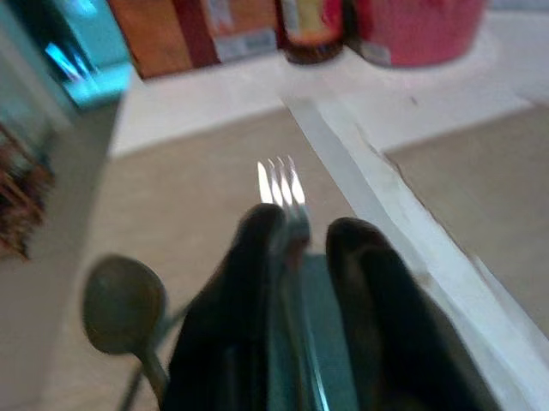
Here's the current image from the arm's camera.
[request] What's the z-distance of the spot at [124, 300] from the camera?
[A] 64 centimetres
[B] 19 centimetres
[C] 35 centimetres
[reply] [B] 19 centimetres
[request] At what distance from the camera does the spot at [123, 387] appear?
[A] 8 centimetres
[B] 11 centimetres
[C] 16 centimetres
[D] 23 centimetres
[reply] [C] 16 centimetres
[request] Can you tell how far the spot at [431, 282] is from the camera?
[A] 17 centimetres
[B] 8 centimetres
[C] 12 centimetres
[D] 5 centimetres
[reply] [A] 17 centimetres
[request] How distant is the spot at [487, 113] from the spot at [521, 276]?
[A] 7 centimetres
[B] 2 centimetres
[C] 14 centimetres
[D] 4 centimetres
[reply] [C] 14 centimetres
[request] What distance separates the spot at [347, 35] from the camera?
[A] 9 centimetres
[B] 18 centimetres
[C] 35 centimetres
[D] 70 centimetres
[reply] [C] 35 centimetres
